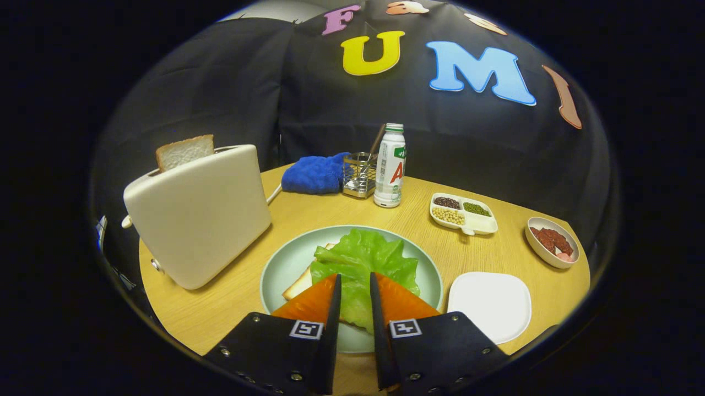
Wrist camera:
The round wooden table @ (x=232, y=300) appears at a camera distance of 16 centimeters.
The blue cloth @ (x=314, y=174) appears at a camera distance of 46 centimeters.
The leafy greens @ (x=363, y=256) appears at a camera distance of 20 centimeters.
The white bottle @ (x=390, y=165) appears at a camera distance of 36 centimeters.
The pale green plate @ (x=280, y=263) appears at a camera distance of 20 centimeters.
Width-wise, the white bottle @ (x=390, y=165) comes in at 6 centimeters.
